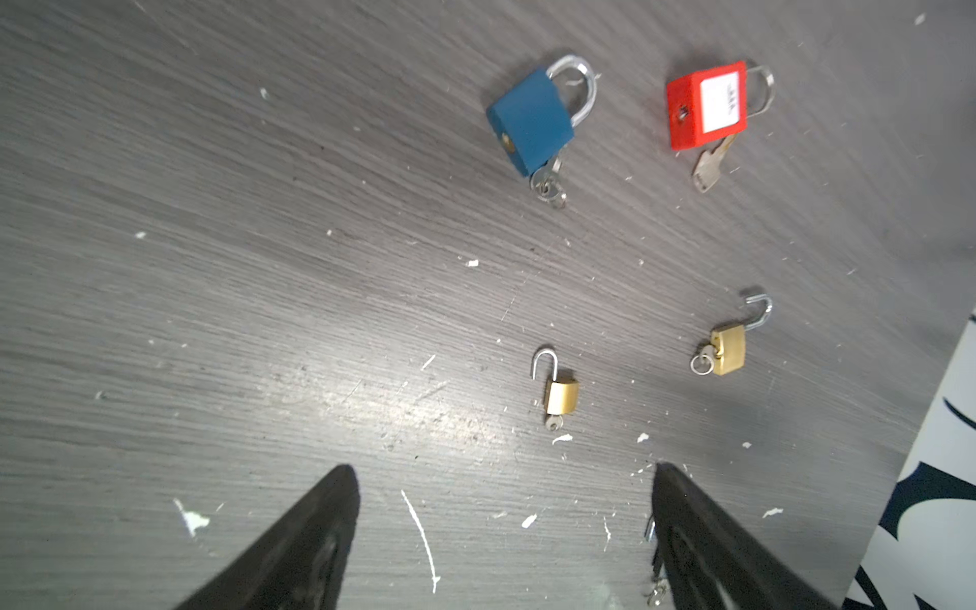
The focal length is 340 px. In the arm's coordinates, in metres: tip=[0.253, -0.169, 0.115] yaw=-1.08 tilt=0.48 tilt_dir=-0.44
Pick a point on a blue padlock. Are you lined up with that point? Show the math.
Blue padlock: at (530, 121)
Going straight down, the gripper lands at: (423, 354)
Gap right in the image ≈ 0.055 m
Gap up in the image ≈ 0.114 m
Image right, in the arm's axes = (cos(yaw), sin(yaw)) = (cos(-1.08), sin(-1.08)) = (0.471, -0.882)
Image up, in the arm's axes = (-sin(yaw), cos(yaw)) = (0.882, 0.471)
Move = gap right × image right + gap up × image up = 0.055 × (0.471, -0.882) + 0.114 × (0.882, 0.471) = (0.126, 0.005) m
Goal = tip + move = (0.253, -0.169) + (0.126, 0.005) = (0.379, -0.164) m
Length of the move = √(0.126² + 0.005²) = 0.126 m
Lined up (within 0.02 m)? 0.126 ≥ 0.02, so no
